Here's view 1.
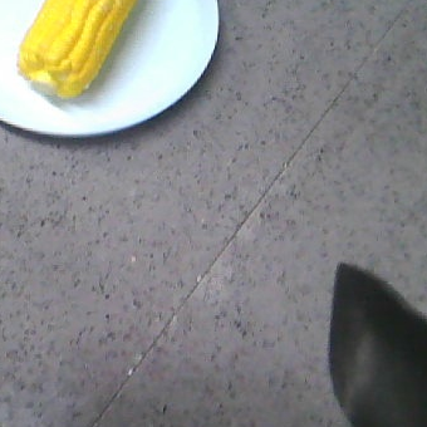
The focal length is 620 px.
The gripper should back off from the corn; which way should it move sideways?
right

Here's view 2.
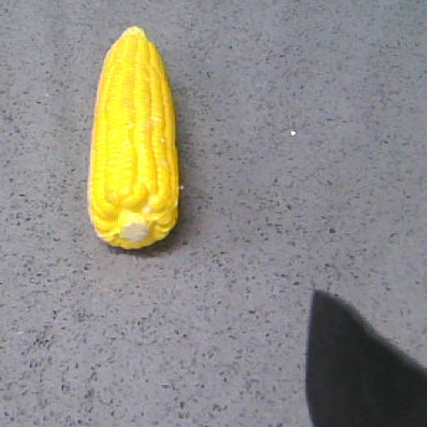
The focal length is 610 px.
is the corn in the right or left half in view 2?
left

